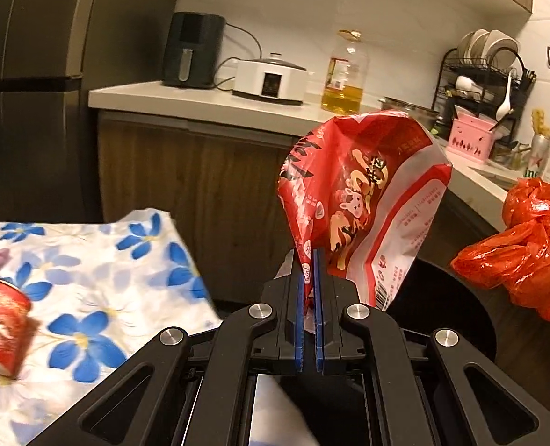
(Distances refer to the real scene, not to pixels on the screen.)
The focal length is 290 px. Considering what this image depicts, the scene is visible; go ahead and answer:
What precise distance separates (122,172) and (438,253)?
0.919m

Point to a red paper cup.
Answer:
(0, 323)

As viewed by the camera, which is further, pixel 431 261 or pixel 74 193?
pixel 74 193

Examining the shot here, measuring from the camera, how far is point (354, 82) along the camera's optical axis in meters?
0.962

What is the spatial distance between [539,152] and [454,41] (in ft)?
2.499

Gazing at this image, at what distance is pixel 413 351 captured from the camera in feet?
0.226

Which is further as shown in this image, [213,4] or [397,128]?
[213,4]

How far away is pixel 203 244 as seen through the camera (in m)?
0.918

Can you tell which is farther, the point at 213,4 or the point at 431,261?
the point at 213,4

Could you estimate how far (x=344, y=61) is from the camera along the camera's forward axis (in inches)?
35.96

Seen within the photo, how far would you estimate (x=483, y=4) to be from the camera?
76.3 centimetres

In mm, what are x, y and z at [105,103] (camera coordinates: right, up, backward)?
(-516, 327, -682)

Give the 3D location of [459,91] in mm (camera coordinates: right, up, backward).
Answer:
(773, 544, -927)

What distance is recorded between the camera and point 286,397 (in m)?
0.237

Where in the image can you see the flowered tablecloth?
(117, 263)

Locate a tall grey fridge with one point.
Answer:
[32,53]

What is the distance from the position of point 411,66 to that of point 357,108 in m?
0.445

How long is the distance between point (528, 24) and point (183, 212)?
1617 mm

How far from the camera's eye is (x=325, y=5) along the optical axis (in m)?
0.980

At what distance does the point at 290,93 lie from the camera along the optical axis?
920 mm
